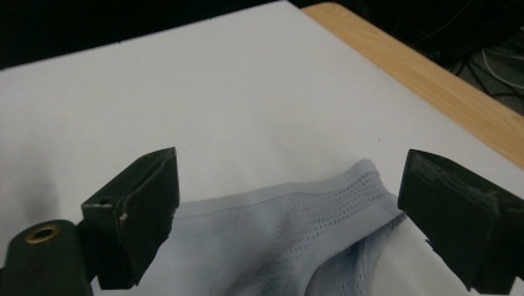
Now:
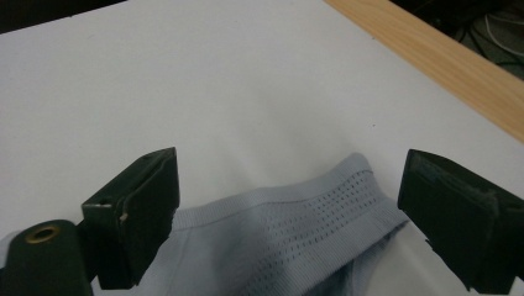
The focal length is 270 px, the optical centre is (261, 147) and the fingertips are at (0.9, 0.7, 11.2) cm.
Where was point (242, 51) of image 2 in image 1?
[264, 75]
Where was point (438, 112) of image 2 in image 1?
[434, 131]
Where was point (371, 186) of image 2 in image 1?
[378, 184]
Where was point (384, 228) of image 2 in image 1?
[390, 216]
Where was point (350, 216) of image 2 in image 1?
[361, 206]
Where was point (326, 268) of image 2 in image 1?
[343, 242]
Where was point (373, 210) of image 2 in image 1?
[380, 202]
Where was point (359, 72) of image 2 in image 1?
[365, 95]
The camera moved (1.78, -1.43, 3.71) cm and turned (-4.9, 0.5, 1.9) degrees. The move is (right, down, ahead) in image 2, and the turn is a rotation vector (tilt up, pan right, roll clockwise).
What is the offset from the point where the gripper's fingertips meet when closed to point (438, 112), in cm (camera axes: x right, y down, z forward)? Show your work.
In image 1: (434, 131)
Lens distortion: small
With the camera's turn undone = (434, 131) rotated by (4.9, -0.5, -1.9) degrees = (431, 102)
Disparity in y = 102 - 112 = -10 px
Pixels from centre = 102 - 147 = -45 px
Depth = (focal length * move down - pixels from centre * move ahead) / disparity = (270 * (-1.43) - (-45) * 3.71) / (-10) = (-386.1 - (-166.95)) / (-10) = -219.15 / (-10) = 21.9 cm
Right of the camera: about 14.5 cm
Down from the camera: about -2.9 cm
Offset = (right, down, depth) - fingertips = (14.5, -2.9, 21.9) - (0.9, 0.7, 11.2) = (13.6, -3.6, 10.7) cm
Between the fingers? no
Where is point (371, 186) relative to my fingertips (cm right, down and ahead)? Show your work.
In image 1: (378, 184)
Lens distortion: small
With the camera's turn undone = (378, 184) rotated by (4.9, -0.5, -1.9) degrees = (375, 157)
Disparity in y = 157 - 186 = -29 px
Pixels from centre = 157 - 147 = 10 px
Depth = (focal length * move down - pixels from centre * move ahead) / disparity = (270 * (-1.43) - 10 * 3.71) / (-29) = (-386.1 - 37.1) / (-29) = -423.2 / (-29) = 14.6 cm
Right of the camera = (x - centre x) * depth / focal length = (371 - 261) * 14.6 / 270 = 5.9 cm
Down from the camera = (y - centre y) * depth / focal length = (186 - 147) * 14.6 / 270 = 2.1 cm
Offset = (right, down, depth) - fingertips = (5.9, 2.1, 14.6) - (0.9, 0.7, 11.2) = (5.0, 1.4, 3.4) cm
Between the fingers? no
